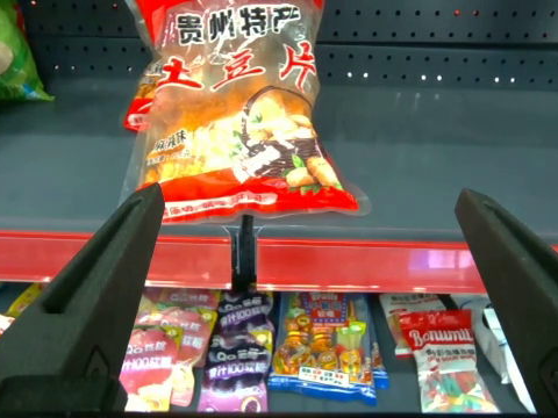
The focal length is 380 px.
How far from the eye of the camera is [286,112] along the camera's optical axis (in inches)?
11.57

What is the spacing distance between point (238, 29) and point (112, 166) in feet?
0.584

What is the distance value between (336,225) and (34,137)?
33.4 cm

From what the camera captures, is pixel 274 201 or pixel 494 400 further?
pixel 494 400

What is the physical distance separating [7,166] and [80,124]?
0.087 metres

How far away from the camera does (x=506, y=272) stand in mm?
98

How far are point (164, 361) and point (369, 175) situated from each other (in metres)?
0.472

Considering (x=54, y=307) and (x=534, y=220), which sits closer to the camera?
(x=54, y=307)

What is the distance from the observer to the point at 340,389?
0.585m

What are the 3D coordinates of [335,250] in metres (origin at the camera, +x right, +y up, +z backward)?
(0.045, -0.033, -0.302)

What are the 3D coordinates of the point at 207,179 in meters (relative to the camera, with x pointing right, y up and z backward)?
(-0.053, 0.022, -0.286)

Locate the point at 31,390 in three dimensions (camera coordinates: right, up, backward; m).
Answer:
(-0.040, -0.030, -0.061)

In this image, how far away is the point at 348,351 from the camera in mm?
627

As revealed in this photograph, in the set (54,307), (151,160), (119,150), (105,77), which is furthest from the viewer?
(105,77)

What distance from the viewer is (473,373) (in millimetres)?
610

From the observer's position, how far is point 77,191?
346 millimetres

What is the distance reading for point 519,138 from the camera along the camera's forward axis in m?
0.418

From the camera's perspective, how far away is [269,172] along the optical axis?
0.950ft

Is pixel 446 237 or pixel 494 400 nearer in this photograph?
pixel 446 237

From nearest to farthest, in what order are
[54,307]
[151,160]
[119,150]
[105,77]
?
[54,307], [151,160], [119,150], [105,77]

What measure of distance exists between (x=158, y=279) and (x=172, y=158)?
9.9cm

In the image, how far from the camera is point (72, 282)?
0.085m

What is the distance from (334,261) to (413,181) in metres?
0.117
